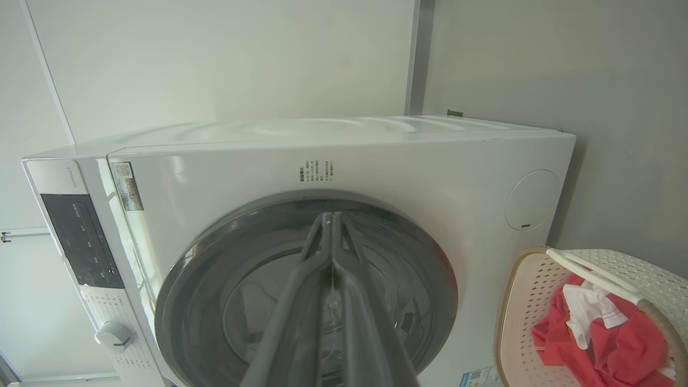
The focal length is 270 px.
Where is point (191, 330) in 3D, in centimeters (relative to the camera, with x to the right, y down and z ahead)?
(-24.5, 18.6, 41.7)

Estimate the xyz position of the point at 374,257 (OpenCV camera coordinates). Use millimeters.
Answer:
(48, 68, 418)

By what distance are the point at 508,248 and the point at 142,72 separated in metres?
1.112

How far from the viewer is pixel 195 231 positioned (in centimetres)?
38.3

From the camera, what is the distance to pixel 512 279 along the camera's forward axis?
453 mm

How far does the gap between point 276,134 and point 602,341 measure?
55.9 centimetres

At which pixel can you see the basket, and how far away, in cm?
[523, 311], 46.8 cm

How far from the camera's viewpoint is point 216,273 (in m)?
0.393

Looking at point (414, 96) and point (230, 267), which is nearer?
point (230, 267)

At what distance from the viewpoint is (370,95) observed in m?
0.958

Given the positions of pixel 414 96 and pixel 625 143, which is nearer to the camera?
pixel 625 143

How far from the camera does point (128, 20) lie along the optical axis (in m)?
0.742

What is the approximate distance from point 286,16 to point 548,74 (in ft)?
2.409

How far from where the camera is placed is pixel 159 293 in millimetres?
391

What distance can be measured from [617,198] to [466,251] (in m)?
0.243

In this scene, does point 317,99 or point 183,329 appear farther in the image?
point 317,99

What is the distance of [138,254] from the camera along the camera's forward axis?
15.34 inches

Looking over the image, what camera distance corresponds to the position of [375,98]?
0.966 m
